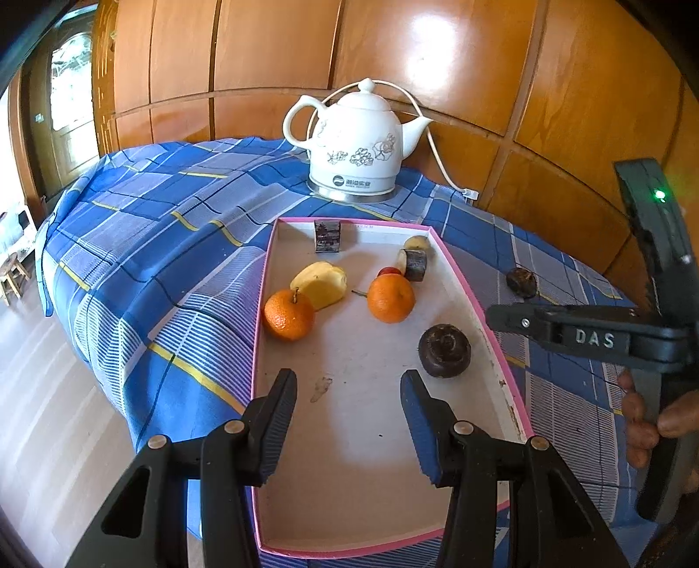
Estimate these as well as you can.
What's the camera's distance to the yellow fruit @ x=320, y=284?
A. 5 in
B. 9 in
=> B.
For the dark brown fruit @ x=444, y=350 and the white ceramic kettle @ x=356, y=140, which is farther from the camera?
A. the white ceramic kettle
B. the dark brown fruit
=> A.
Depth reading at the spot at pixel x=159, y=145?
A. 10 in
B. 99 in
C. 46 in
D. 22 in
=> D.
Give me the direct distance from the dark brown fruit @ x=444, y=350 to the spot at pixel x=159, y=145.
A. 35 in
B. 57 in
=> A.
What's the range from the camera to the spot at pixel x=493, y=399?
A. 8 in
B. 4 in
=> A.
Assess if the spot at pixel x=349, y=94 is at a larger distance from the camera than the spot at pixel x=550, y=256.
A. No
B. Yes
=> A.
